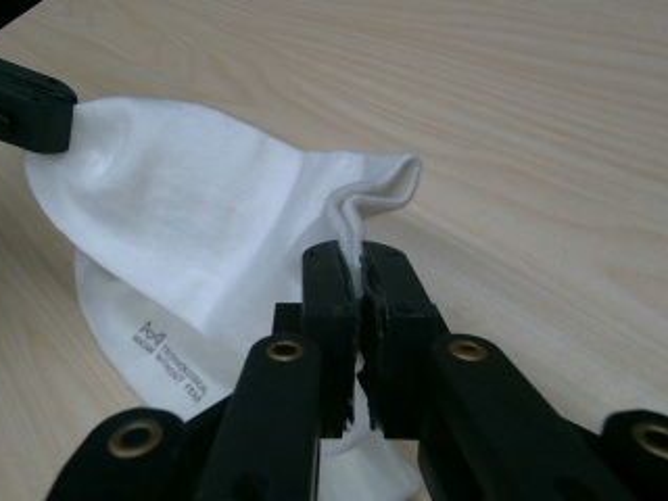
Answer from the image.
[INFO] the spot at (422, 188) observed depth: 212mm
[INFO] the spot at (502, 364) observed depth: 68mm
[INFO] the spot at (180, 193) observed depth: 171mm
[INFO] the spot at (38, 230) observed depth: 245mm
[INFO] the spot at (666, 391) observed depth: 152mm
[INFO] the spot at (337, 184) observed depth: 146mm
